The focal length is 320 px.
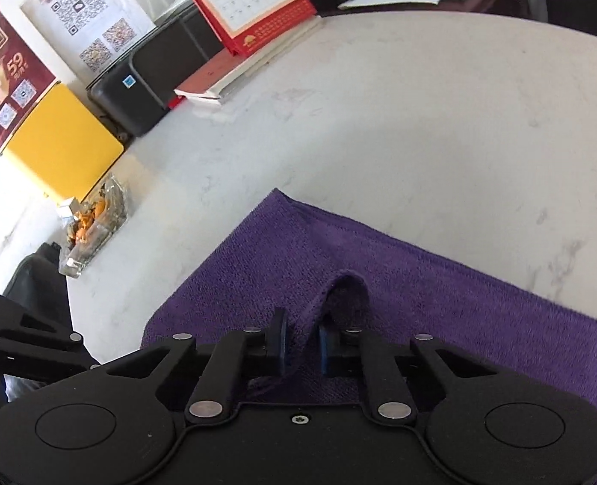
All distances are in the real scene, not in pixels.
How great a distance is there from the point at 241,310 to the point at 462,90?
0.27m

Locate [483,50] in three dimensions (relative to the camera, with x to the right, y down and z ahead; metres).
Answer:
(0.209, -0.217, 0.268)

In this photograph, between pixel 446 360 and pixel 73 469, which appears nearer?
pixel 73 469

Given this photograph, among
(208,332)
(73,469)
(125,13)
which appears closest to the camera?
(73,469)

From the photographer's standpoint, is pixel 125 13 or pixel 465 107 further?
pixel 125 13

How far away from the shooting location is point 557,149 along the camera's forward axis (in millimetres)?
171

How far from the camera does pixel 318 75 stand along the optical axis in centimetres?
38.0

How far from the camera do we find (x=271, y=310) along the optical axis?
7.31 inches

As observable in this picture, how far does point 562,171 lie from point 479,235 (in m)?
0.09

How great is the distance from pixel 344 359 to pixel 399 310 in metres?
0.09

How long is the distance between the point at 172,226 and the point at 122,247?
98 mm

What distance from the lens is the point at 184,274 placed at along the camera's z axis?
27.8 cm

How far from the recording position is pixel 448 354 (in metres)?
0.08

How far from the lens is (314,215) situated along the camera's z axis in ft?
0.77

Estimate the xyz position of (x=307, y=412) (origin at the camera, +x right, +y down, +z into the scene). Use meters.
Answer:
(0.002, 0.033, 0.056)

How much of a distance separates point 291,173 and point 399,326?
0.17 metres

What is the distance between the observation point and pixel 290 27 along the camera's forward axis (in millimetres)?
472

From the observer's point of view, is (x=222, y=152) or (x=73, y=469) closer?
(x=73, y=469)

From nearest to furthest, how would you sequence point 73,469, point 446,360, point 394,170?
point 73,469 → point 446,360 → point 394,170

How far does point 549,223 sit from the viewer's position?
15.2 cm

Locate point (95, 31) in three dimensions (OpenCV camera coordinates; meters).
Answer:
(-0.441, -0.457, 0.474)

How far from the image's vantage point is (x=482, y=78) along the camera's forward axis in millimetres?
244

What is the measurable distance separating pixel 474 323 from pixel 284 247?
13.4cm
